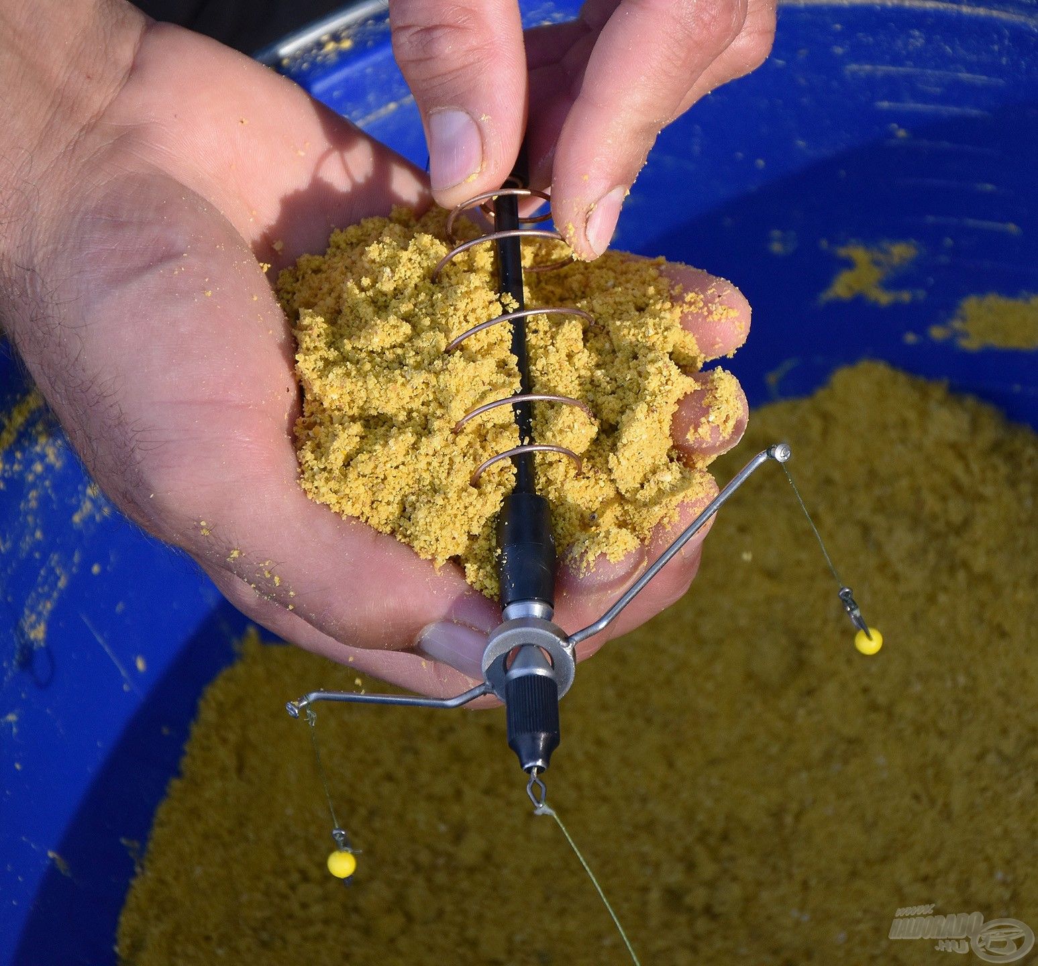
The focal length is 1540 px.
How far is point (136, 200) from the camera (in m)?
0.37
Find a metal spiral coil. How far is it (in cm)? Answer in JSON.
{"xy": [510, 315], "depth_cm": 35.0}
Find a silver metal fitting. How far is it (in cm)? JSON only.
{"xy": [527, 637], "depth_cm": 30.8}
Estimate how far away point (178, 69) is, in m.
0.40
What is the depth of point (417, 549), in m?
0.34
